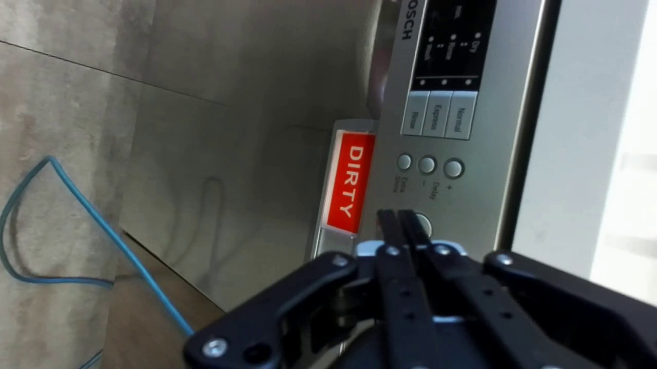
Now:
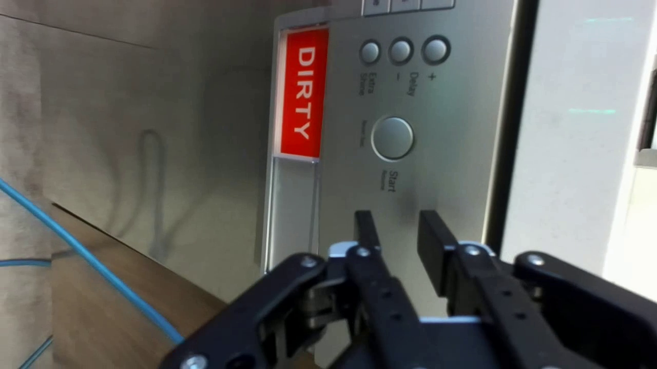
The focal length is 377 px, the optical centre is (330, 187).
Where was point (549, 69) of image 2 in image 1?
[538, 196]
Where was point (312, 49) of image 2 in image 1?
[361, 148]
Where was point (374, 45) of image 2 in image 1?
[408, 157]
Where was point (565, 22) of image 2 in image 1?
[550, 164]
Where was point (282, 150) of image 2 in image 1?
[328, 223]
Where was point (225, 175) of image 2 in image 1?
[278, 233]
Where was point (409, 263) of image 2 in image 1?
hidden
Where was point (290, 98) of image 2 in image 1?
[339, 182]
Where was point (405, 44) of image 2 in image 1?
[431, 160]
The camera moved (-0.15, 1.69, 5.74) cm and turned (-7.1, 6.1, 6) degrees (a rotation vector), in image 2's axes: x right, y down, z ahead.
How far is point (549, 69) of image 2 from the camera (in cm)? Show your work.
Same point in image 1: (538, 196)
Lens distortion: small
With the camera's turn undone = (538, 196) rotated by (7.1, -6.1, -6) degrees = (487, 131)
Shift in x = 487 - 549 = -62 px
Pixels from centre = 487 - 330 = 157 px
Depth = (focal length * move right - pixels from centre * move ahead) / shift = (377 * (-0.15) - 157 * 5.74) / (-62) = (-56.55 - 901.18) / (-62) = -957.73 / (-62) = 15.4 cm
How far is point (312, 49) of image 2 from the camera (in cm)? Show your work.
Same point in image 1: (361, 148)
Lens distortion: small
With the camera's turn undone = (361, 148) rotated by (7.1, -6.1, -6) degrees = (314, 99)
Shift in y = 99 - 49 = 50 px
Pixels from centre = 99 - 187 = -88 px
Depth = (focal length * move down - pixels from centre * move ahead) / shift = (377 * 1.69 - (-88) * 5.74) / 50 = (637.13 - (-505.12)) / 50 = 1142.25 / 50 = 22.8 cm
